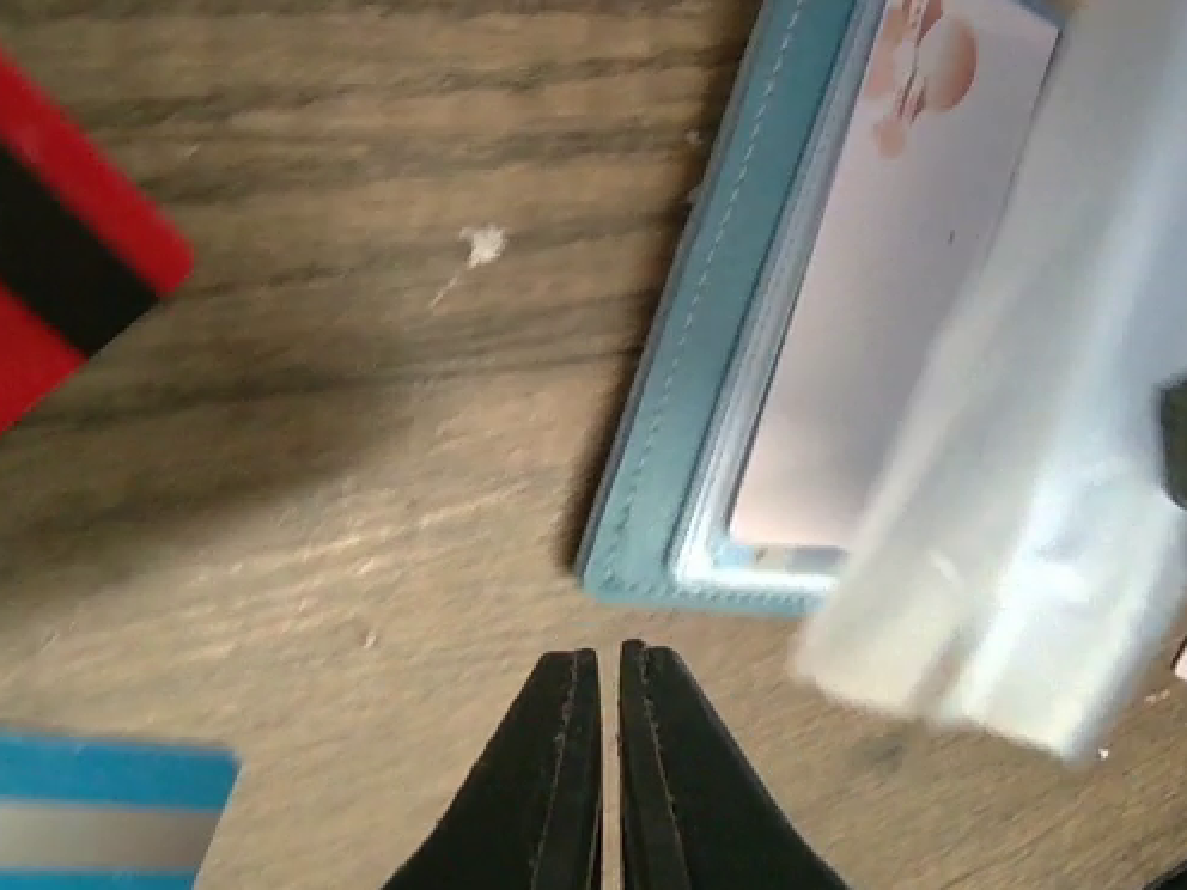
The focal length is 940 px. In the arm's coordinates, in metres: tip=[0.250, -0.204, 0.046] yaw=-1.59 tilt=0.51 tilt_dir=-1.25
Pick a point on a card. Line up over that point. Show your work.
Card: pixel (960, 56)
Spot straight below the gripper: (474, 546)
Error right in the picture ≈ 0.071 m
Error up in the picture ≈ 0.064 m
Picture right, in the arm's axes = (cos(yaw), sin(yaw)) = (cos(-1.59), sin(-1.59)) = (-0.019, -1.000)
Picture up, in the arm's axes = (-sin(yaw), cos(yaw)) = (1.000, -0.019)
Move = error right × picture right + error up × picture up = 0.071 × (-0.019, -1.000) + 0.064 × (1.000, -0.019) = (0.063, -0.072) m
New position = tip + move = (0.250, -0.204) + (0.063, -0.072) = (0.313, -0.276) m
Distance to move = √(0.063² + (-0.072)²) = 0.096 m
Lined up to begin with (within 0.02 m)? 0.096 ≥ 0.02, so no
